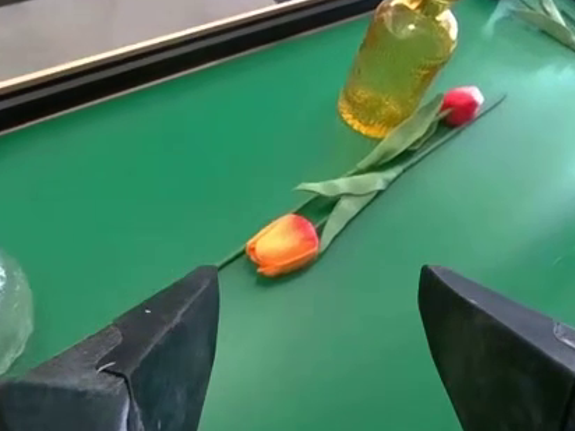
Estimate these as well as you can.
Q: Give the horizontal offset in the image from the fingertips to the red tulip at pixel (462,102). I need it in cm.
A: Right: 14.9cm.
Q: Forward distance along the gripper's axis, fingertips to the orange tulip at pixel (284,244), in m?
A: 0.164m.
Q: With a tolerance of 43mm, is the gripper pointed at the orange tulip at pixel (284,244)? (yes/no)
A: No.
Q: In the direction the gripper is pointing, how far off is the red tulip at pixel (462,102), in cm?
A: 30.5cm.
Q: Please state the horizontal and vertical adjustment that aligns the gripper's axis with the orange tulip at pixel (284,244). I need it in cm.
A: Left: 0.7cm; down: 6.3cm.
